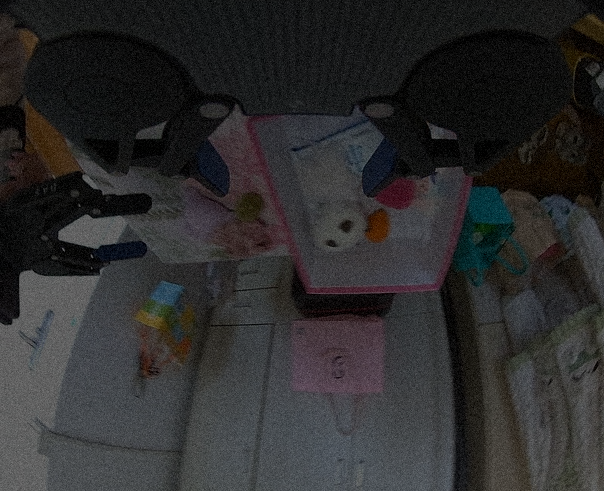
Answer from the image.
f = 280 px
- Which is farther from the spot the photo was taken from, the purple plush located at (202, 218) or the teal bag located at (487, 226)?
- The teal bag
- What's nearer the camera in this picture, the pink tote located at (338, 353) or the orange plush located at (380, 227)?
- The orange plush
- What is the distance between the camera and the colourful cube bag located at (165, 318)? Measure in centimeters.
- 85.0 centimetres
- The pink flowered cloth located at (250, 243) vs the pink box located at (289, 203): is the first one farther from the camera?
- Yes
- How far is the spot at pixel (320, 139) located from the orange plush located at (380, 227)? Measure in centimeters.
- 15.7 centimetres
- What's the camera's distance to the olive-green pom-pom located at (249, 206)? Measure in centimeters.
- 41.3 centimetres
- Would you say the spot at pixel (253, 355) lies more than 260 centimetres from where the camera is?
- No
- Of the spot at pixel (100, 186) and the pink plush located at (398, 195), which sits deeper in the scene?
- The spot at pixel (100, 186)
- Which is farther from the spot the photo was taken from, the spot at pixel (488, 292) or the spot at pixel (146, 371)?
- The spot at pixel (488, 292)
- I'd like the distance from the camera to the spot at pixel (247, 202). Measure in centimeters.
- 41.6 centimetres
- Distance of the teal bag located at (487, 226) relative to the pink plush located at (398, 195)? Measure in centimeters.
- 75.5 centimetres
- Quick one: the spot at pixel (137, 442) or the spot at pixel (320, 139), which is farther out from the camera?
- The spot at pixel (137, 442)
